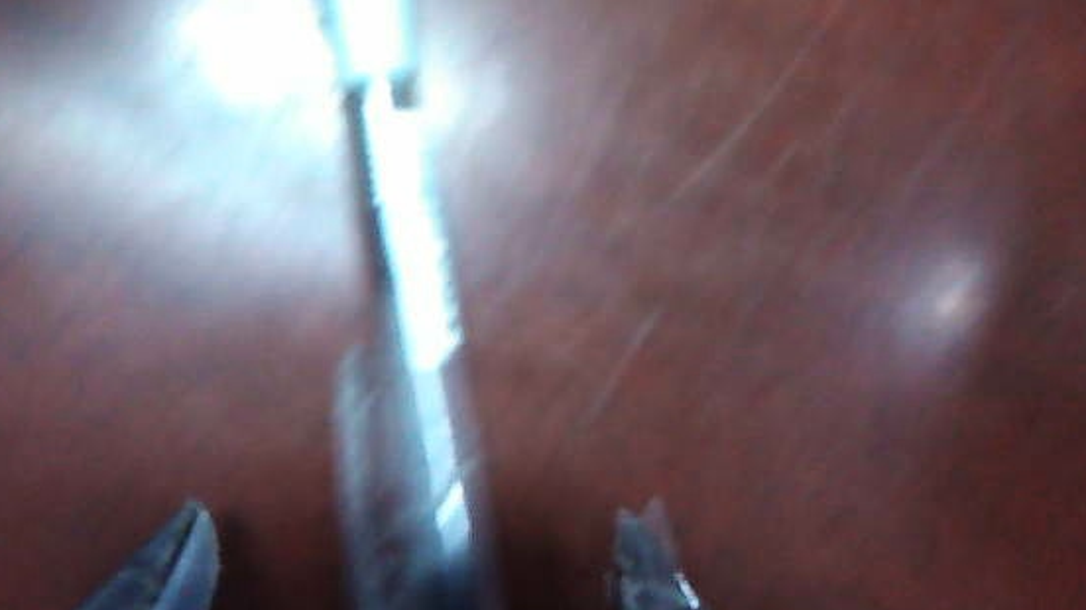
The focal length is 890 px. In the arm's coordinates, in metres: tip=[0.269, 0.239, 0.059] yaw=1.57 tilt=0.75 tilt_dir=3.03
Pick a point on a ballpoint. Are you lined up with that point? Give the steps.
Ballpoint: at (392, 307)
Spot straight below the gripper: (407, 509)
Error right in the image ≈ -0.003 m
Error up in the image ≈ 0.024 m
Image right, in the arm's axes = (cos(yaw), sin(yaw)) = (cos(1.57), sin(1.57)) = (0.001, 1.000)
Image up, in the arm's axes = (-sin(yaw), cos(yaw)) = (-1.000, 0.001)
Move = error right * image right + error up * image up = -0.003 * (0.001, 1.000) + 0.024 * (-1.000, 0.001) = (-0.024, -0.003) m
Target = tip + move = (0.269, 0.239) + (-0.024, -0.003) = (0.245, 0.236) m
Length of the move = sqrt((-0.024)^2 + (-0.003)^2) = 0.024 m
Lined up (within 0.02 m)? 0.024 >= 0.02, so no
